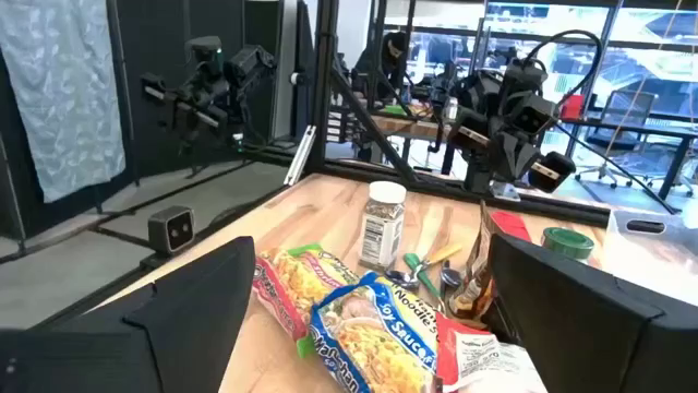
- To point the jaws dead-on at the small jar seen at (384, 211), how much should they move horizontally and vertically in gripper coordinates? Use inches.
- 1.3 inches to the right, 4.4 inches down.
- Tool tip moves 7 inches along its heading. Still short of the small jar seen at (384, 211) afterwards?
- Yes.
